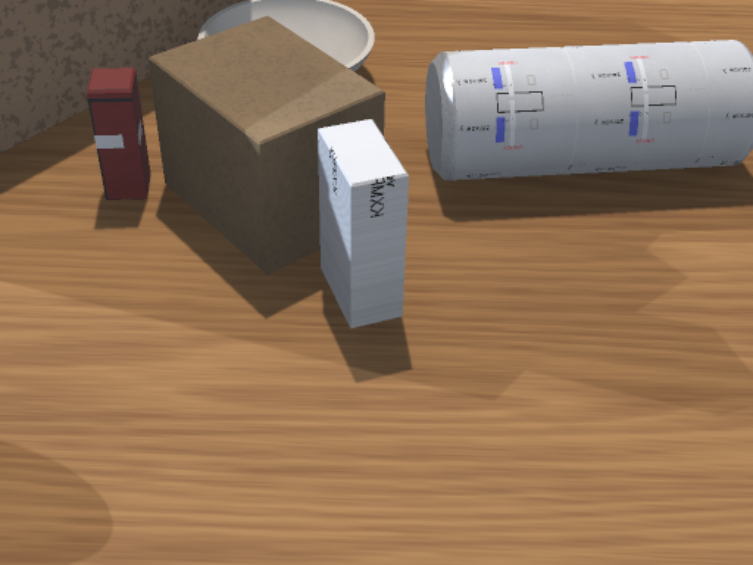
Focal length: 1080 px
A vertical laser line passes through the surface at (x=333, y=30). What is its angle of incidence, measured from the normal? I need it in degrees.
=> 45 degrees
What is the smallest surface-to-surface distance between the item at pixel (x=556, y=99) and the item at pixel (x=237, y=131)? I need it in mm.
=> 28 millimetres
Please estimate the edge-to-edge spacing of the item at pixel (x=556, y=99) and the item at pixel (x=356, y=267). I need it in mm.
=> 48 millimetres
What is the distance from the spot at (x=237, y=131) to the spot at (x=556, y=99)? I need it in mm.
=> 131 millimetres
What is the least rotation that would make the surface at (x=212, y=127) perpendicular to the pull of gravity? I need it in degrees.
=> 90 degrees
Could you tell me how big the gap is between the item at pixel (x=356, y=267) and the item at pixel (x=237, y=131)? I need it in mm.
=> 9 millimetres
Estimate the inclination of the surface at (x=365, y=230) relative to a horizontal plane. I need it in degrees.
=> 90 degrees
